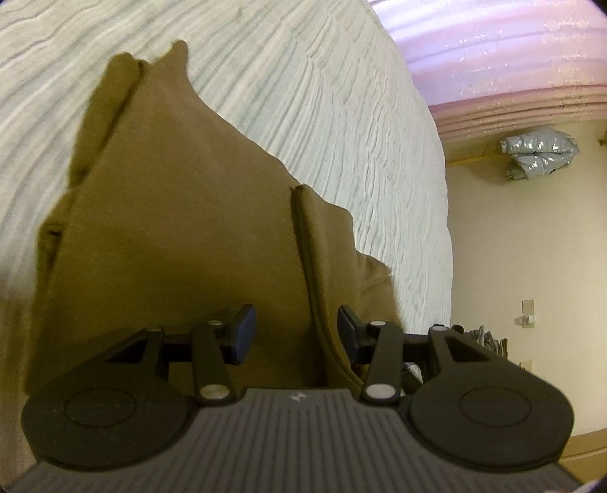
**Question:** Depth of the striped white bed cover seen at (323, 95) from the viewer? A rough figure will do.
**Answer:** 35 centimeters

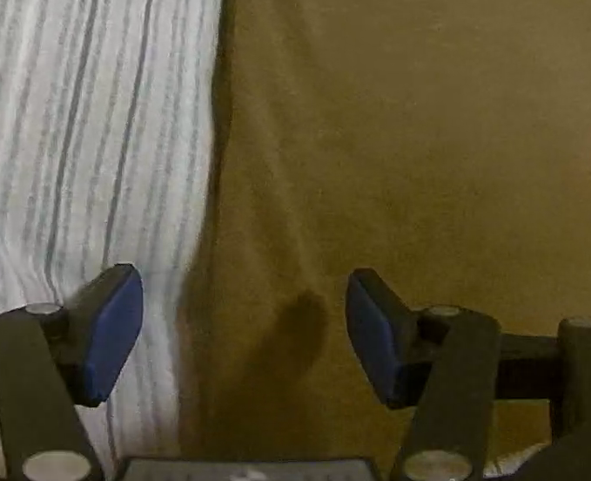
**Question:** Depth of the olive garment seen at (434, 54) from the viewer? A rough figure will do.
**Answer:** 21 centimeters

